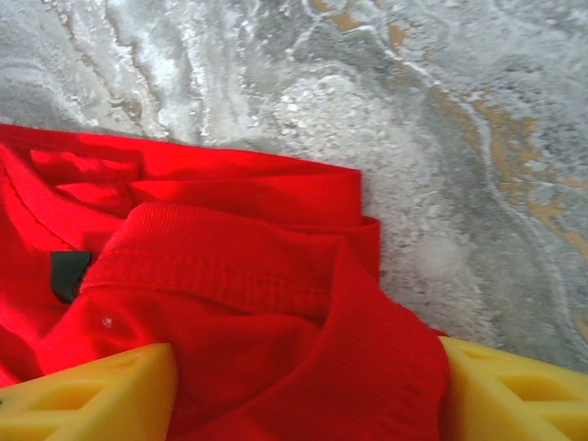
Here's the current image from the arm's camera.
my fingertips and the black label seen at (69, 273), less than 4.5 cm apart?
No.
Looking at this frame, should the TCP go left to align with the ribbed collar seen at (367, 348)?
No.
